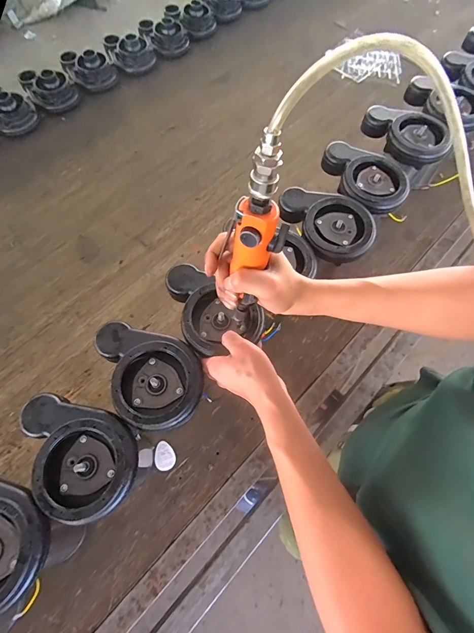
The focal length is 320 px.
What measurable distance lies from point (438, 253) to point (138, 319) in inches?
26.92

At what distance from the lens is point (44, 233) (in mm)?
735

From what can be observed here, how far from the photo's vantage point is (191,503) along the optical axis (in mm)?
528

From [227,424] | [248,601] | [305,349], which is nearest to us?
[227,424]

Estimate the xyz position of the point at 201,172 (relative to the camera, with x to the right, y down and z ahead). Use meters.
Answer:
(-0.090, -0.362, 0.807)

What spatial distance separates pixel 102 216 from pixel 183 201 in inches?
7.71

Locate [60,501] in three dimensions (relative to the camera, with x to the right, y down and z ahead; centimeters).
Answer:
(-21.2, 22.1, 38.4)

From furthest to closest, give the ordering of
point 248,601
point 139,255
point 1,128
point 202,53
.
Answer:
point 248,601 → point 202,53 → point 1,128 → point 139,255

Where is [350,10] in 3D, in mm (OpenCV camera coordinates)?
(408, -1100, 1151)

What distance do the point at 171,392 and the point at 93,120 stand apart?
33.36 inches

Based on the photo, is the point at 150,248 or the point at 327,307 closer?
the point at 327,307

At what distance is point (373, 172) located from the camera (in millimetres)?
577

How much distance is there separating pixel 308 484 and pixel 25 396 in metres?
0.54

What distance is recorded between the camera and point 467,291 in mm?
323

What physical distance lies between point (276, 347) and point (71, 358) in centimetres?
40.2

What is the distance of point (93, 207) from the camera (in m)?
0.77

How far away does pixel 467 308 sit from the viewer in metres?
0.32

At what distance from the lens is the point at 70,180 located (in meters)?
0.81

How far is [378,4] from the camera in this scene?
4.059 feet

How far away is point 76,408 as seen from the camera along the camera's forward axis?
41.1 centimetres

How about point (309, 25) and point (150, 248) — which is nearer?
point (150, 248)

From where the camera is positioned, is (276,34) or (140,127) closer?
(140,127)

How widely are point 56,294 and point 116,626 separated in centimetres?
58.0
